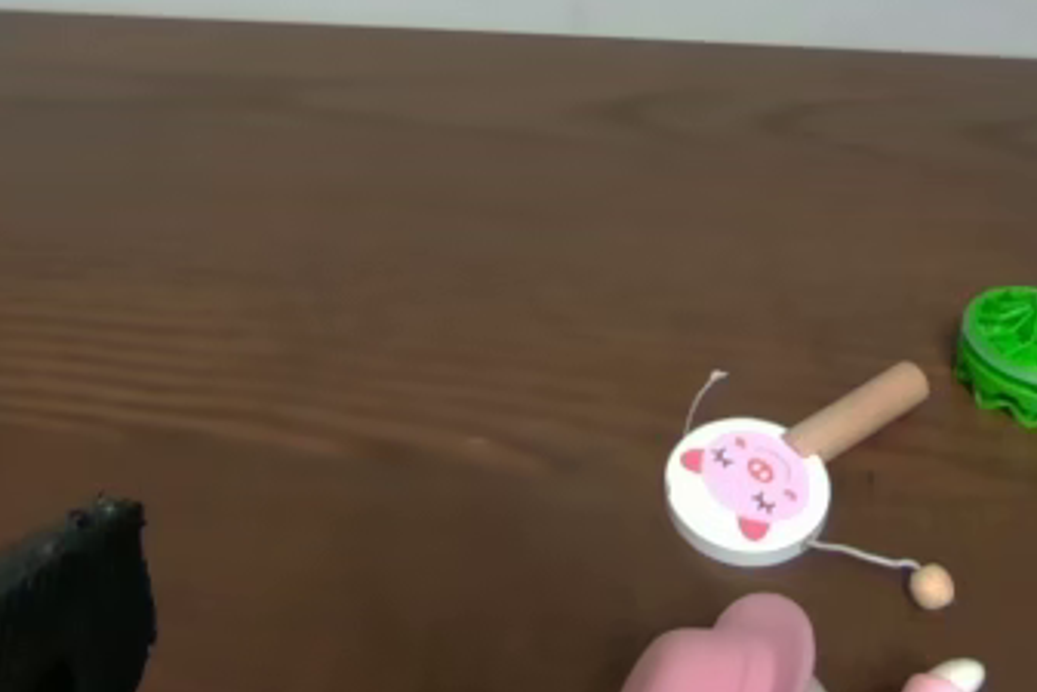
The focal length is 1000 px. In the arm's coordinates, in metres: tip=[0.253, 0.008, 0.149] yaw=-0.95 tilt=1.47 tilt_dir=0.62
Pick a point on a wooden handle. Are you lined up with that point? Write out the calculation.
Wooden handle: at (890, 395)
Spot straight below the gripper: below the picture
Error right in the picture ≈ 0.098 m
Error up in the picture ≈ 0.188 m
Picture right, in the arm's axes = (cos(yaw), sin(yaw)) = (cos(-0.95), sin(-0.95)) = (0.582, -0.813)
Picture up, in the arm's axes = (-sin(yaw), cos(yaw)) = (0.813, 0.582)
Move = error right × picture right + error up × picture up = 0.098 × (0.582, -0.813) + 0.188 × (0.813, 0.582) = (0.210, 0.030) m
New position = tip + move = (0.253, 0.008) + (0.210, 0.030) = (0.463, 0.038) m
Distance to move = √(0.210² + 0.030²) = 0.212 m
Lined up (within 0.02 m)? 0.212 ≥ 0.02, so no
